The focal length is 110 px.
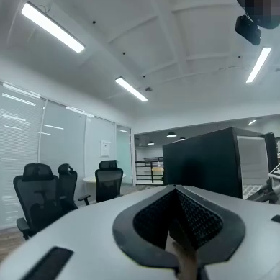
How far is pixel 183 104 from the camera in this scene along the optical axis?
140.41 inches

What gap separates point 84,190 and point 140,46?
12.518 ft

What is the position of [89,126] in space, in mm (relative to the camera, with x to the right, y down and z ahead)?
(-1436, -362, 3083)

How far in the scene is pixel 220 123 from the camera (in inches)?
124.29

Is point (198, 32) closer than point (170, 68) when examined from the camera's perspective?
Yes

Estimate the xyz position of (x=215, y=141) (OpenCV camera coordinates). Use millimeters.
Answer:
(189, 6, 232)

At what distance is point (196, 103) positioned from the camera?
3284 millimetres

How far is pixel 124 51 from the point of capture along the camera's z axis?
242.0cm

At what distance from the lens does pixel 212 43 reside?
1.685 m

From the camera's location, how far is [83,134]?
290.8 centimetres

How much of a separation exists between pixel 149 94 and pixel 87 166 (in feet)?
10.714

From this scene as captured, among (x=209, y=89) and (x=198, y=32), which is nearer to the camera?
(x=198, y=32)

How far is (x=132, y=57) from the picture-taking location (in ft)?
8.614

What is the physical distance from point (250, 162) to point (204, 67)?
11.302 ft

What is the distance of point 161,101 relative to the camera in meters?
4.084

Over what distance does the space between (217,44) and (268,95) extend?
2609 millimetres

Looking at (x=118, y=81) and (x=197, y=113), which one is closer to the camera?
(x=118, y=81)
